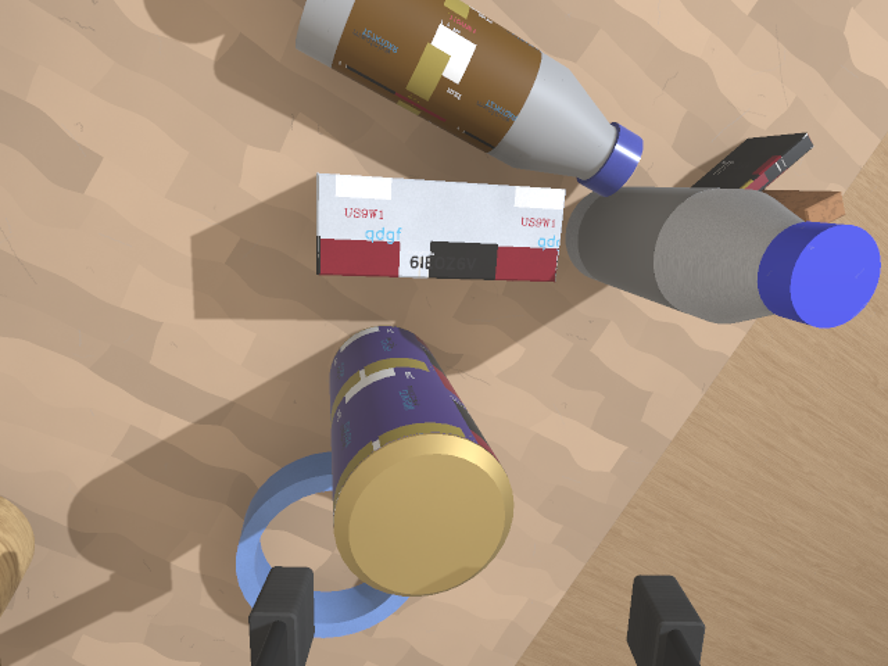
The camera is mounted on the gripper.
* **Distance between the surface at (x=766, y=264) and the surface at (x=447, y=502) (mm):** 117 mm
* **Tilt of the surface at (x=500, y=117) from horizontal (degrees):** 31 degrees
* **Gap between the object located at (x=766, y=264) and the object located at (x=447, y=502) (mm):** 86 mm
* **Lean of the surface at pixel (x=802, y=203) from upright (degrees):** 1 degree
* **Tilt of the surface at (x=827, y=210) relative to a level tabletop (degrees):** 1 degree
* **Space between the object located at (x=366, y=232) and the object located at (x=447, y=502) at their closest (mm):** 33 mm
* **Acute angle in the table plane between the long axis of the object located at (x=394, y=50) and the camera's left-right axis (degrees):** 26 degrees
